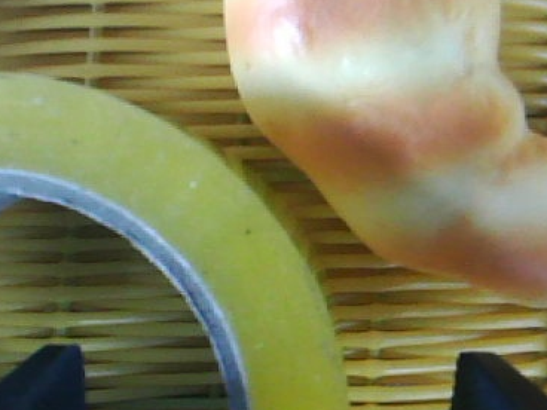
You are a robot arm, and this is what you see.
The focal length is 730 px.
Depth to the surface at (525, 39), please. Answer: about 15.4 cm
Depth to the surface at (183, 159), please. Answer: about 11.1 cm
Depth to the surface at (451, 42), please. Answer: about 12.0 cm
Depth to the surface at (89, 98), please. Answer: about 11.2 cm
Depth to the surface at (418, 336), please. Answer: about 15.6 cm
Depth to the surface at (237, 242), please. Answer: about 11.0 cm
